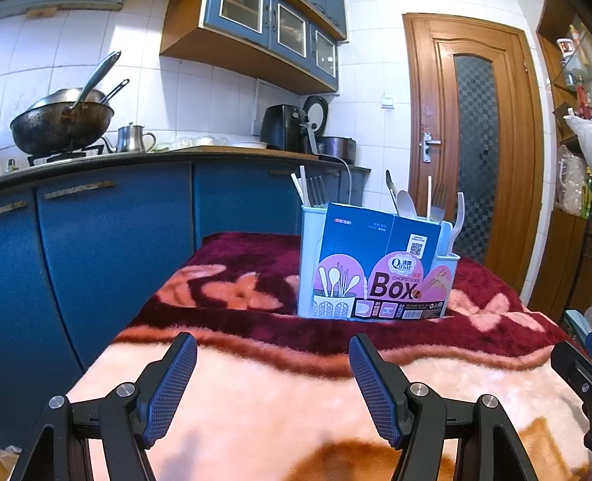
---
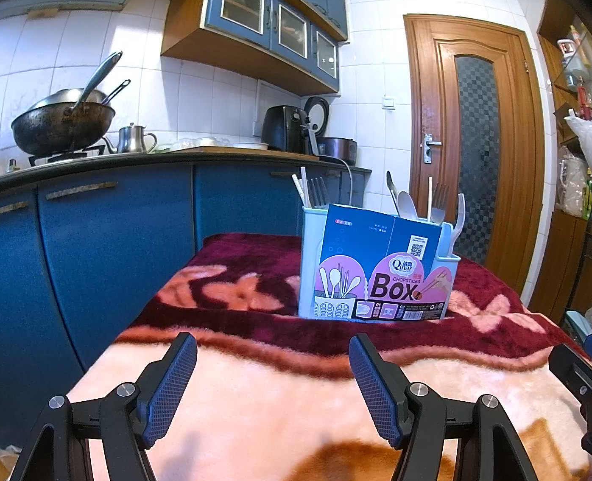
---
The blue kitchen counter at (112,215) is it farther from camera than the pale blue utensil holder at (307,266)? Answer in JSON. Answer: {"result": true}
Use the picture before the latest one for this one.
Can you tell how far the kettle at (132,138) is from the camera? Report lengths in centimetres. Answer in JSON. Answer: {"result_cm": 77.1}
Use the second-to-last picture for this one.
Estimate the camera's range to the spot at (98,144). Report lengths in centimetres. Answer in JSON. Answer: {"result_cm": 72.1}
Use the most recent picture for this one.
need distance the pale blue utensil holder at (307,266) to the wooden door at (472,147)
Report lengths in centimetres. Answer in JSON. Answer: {"result_cm": 148.4}
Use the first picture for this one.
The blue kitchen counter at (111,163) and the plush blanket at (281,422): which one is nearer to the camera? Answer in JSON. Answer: {"result": "plush blanket"}
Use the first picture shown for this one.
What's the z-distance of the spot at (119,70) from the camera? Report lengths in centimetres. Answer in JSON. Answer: {"result_cm": 70.6}
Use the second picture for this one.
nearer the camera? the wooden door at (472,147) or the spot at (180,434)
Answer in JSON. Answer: {"result": "spot at (180,434)"}
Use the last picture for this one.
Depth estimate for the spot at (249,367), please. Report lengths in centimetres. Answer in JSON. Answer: {"result_cm": 18.5}
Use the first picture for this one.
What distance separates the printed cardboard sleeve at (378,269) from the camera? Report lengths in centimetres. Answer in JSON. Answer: {"result_cm": 25.0}
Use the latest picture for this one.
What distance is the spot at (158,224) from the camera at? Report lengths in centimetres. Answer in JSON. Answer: {"result_cm": 54.2}
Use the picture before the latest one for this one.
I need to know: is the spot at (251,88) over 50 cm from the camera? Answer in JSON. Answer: {"result": true}
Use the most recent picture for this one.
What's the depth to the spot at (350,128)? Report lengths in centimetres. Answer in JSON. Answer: {"result_cm": 159.7}
